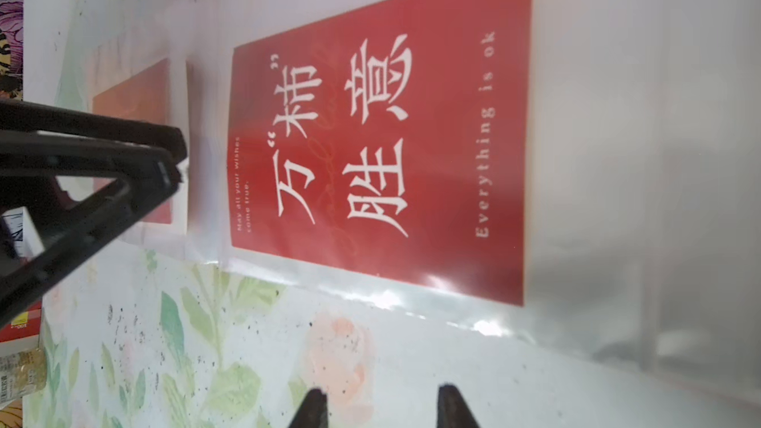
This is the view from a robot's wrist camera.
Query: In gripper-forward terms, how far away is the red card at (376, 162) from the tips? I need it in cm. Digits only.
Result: 7.0
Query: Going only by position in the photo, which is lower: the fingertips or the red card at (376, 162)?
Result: The fingertips
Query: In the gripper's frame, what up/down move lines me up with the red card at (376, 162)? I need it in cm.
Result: up by 3.0
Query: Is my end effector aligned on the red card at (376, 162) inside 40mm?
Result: Yes
